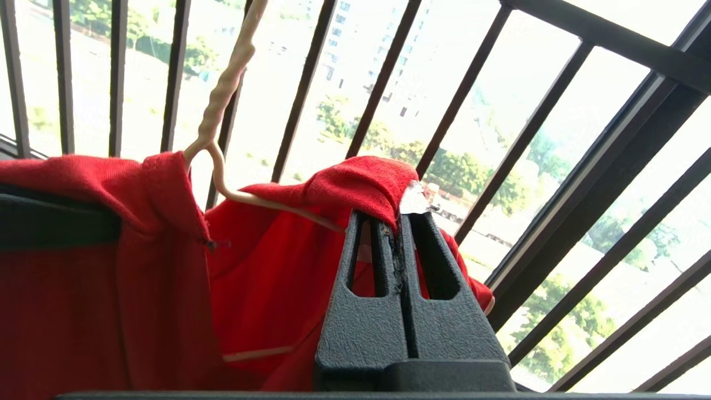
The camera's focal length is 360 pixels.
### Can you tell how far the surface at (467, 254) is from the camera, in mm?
761 millimetres

